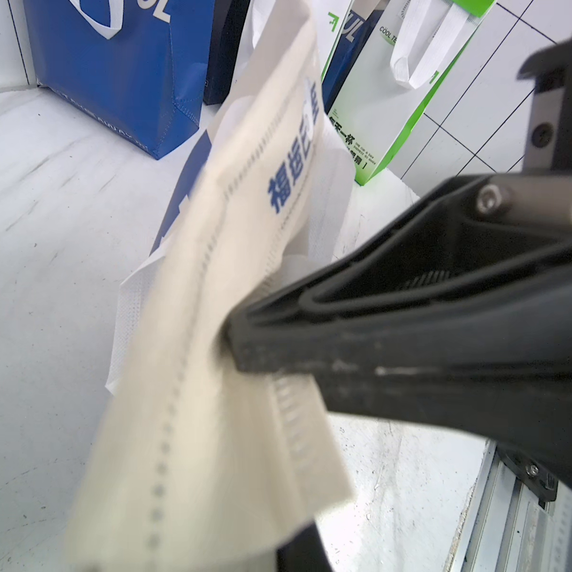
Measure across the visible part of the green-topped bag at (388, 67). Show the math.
Actual size ≈ 12.3 cm
Edges: (361, 50), (432, 95)
Size in pixels = √((432 − 361)² + (95 − 50)²) = 84 px
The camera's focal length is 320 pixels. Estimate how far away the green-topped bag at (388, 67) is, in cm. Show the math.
Depth = focal length × actual size / size in pixels = 320 × 12.3 / 84 = 46.9 cm
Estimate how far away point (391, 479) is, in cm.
30.8
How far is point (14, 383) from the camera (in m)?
0.245
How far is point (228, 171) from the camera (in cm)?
7.8
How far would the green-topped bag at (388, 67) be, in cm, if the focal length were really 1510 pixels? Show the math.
Depth = focal length × actual size / size in pixels = 1510 × 12.3 / 84 = 221.1 cm
